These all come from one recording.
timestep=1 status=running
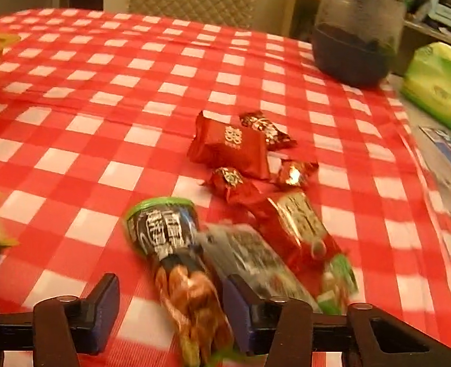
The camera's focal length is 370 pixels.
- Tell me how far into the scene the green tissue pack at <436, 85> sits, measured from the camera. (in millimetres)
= 478
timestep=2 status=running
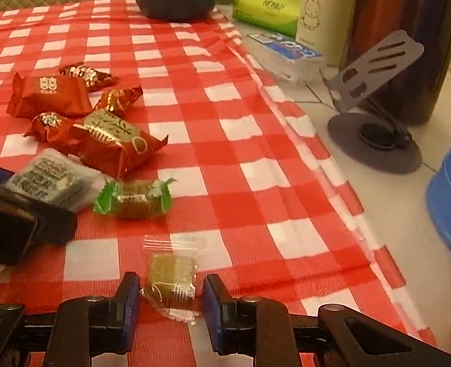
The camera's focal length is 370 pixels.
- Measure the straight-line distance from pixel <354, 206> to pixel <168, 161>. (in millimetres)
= 126
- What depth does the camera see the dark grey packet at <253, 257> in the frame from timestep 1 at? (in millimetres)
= 191
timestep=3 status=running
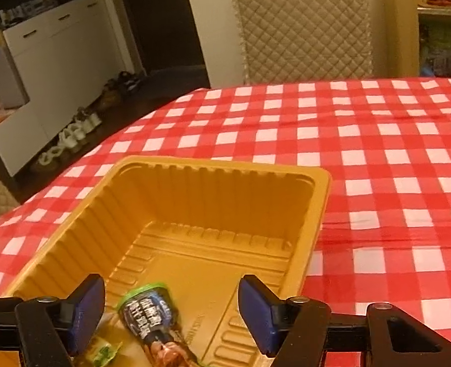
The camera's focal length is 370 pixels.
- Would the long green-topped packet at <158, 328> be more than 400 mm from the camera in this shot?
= no
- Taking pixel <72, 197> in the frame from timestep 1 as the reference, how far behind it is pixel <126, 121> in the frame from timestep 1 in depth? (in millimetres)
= 87
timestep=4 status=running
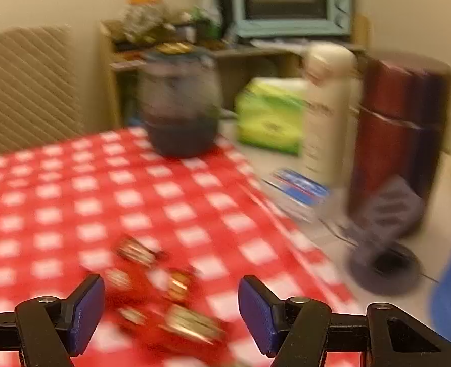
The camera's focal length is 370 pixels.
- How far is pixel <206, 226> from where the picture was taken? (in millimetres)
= 439
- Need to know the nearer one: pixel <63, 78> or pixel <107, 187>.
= pixel <107, 187>
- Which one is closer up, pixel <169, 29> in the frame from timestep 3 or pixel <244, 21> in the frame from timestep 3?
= pixel <244, 21> in the frame from timestep 3
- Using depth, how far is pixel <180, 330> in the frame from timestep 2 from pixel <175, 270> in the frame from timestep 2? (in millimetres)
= 26
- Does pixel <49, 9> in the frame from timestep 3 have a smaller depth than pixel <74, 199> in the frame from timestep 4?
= no
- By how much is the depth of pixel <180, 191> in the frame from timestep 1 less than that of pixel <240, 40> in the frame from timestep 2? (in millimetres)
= 159
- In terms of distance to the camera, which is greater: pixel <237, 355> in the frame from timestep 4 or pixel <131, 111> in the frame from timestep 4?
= pixel <131, 111> in the frame from timestep 4
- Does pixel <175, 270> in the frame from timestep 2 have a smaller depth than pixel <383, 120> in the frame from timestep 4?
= yes
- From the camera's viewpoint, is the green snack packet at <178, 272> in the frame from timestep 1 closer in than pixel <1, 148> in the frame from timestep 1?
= yes
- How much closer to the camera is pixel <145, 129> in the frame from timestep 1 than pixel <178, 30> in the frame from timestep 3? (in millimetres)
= 2686
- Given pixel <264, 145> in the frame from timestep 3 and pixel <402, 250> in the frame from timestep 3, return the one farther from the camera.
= pixel <264, 145> in the frame from timestep 3
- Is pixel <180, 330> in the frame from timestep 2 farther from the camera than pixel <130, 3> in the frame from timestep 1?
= no
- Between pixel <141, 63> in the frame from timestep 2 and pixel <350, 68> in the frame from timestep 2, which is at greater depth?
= pixel <141, 63> in the frame from timestep 2
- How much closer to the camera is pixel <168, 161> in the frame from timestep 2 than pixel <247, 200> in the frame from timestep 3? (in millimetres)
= 95
